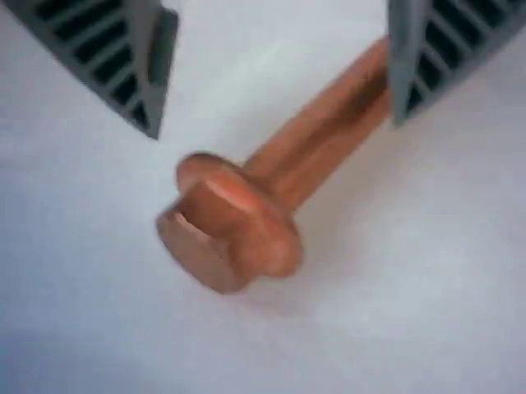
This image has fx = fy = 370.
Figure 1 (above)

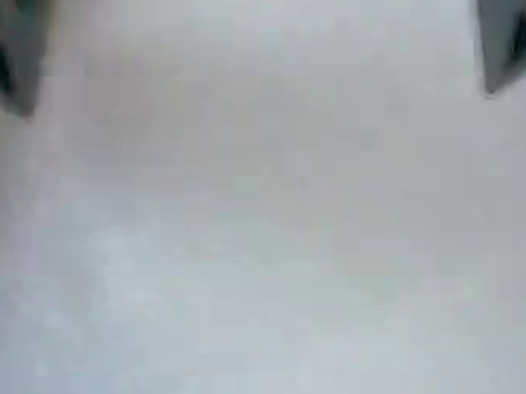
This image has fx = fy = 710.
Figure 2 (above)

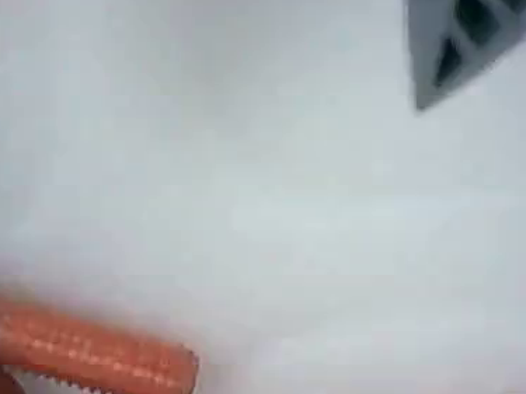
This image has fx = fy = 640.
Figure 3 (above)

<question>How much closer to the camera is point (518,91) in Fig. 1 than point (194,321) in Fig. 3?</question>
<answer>0.036 m</answer>
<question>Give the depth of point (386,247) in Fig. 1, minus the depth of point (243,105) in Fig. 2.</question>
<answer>0.041 m</answer>
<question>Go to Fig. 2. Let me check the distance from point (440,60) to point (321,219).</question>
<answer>0.035 m</answer>
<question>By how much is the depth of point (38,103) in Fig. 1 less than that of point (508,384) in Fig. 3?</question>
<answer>0.067 m</answer>
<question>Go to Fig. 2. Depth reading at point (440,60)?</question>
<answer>0.123 m</answer>
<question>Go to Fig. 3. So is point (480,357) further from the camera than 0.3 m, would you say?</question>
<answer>No</answer>
